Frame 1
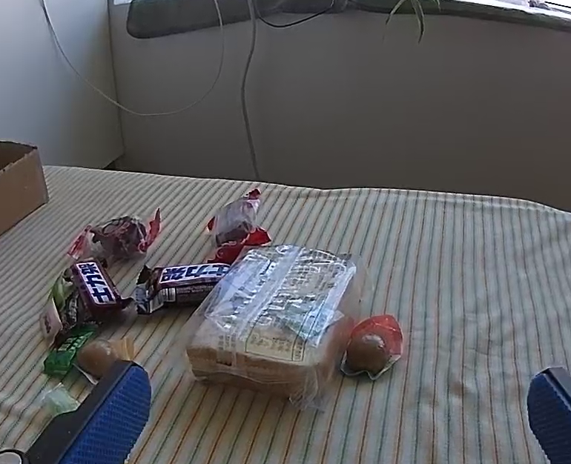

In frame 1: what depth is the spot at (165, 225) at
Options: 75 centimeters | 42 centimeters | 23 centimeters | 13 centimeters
42 centimeters
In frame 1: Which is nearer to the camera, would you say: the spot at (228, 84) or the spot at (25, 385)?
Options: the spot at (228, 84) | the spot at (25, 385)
the spot at (25, 385)
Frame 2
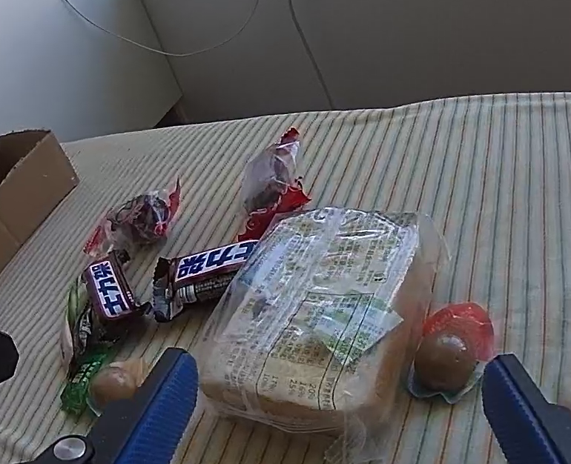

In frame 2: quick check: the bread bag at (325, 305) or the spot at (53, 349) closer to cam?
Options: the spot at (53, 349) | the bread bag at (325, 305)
the bread bag at (325, 305)
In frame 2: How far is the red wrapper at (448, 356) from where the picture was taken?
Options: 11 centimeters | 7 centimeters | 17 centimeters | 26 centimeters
17 centimeters
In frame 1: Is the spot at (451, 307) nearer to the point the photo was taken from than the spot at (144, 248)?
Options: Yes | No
Yes
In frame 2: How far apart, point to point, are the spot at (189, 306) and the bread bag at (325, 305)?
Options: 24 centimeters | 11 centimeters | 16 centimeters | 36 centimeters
11 centimeters
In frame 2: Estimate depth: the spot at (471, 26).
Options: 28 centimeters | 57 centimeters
57 centimeters
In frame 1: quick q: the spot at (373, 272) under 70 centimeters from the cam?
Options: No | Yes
Yes
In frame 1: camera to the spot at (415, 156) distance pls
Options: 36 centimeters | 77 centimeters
77 centimeters
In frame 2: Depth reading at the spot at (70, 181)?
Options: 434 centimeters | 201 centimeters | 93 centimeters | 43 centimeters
43 centimeters
